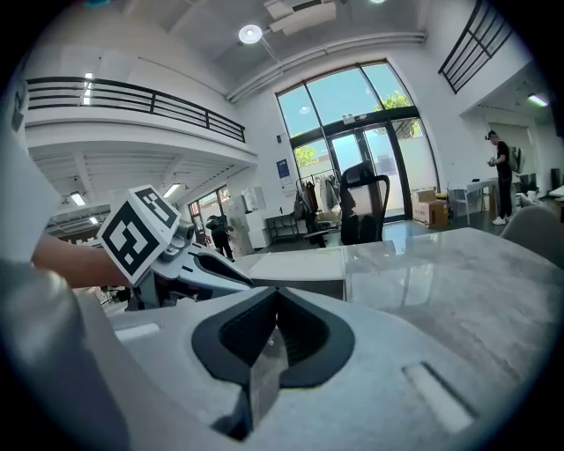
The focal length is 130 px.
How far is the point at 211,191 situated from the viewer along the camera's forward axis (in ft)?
15.45

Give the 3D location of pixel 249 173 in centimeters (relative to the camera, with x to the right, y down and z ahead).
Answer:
(-90.5, -144.4, 375.9)

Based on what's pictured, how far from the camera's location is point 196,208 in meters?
5.29

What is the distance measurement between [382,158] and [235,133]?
12.922 feet

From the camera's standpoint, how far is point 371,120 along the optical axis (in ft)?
7.83

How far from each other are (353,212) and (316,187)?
2.18 m

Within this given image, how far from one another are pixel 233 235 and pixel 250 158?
231.6 cm

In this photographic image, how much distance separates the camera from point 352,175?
101.7 cm

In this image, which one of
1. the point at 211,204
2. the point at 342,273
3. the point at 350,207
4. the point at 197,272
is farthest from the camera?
the point at 211,204

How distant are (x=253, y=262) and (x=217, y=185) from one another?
15.260 feet

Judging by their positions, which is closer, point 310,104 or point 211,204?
point 310,104

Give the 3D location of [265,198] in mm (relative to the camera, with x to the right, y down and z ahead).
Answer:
(-414, -677, 3695)

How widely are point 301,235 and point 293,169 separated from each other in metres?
1.70

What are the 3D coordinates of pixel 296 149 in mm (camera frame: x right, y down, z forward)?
(440, -2002, 3347)

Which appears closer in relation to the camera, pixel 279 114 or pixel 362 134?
pixel 362 134

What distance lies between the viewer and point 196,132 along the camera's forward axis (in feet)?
6.33

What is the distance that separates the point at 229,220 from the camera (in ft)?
13.04

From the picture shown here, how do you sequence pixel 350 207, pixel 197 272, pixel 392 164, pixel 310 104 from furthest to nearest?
pixel 310 104, pixel 392 164, pixel 350 207, pixel 197 272

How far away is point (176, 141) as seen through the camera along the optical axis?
1663 mm

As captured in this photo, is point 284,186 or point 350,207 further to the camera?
point 284,186

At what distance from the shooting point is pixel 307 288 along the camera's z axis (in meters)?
0.28

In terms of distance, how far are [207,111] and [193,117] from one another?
1.601ft

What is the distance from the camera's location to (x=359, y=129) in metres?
2.60
